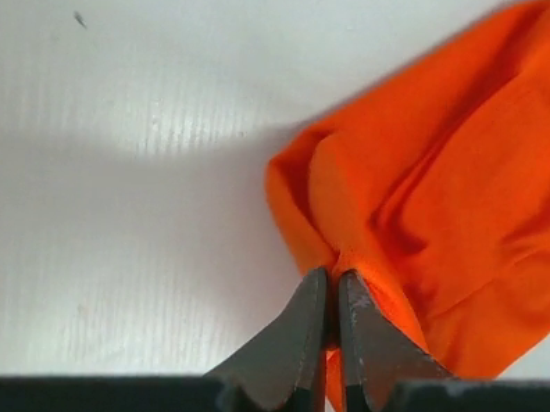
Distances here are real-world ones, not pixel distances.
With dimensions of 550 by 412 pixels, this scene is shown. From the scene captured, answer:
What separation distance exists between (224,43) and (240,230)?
0.312ft

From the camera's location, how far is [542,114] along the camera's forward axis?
34.0 centimetres

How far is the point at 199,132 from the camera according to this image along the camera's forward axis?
0.909ft

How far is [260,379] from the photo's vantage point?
0.075 meters

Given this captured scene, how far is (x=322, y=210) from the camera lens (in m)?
0.285

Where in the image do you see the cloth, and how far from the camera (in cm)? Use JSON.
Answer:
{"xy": [475, 210], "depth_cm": 33.3}

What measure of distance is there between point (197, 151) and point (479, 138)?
0.566ft

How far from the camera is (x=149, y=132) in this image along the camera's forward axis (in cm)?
26.9

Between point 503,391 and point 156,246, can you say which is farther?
point 156,246

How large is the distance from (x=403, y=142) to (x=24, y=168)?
19.5cm

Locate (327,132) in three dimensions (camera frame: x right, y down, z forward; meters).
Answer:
(0.028, -0.040, 0.297)

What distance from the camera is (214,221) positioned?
287 mm

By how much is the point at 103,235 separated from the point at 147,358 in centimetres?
6.9

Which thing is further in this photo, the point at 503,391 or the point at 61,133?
the point at 61,133

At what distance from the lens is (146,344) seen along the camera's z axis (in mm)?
285

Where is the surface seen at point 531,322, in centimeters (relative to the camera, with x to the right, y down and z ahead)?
(17.7, 8.1, 36.0)

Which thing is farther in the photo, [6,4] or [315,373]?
[6,4]

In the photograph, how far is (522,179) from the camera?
34.1 cm
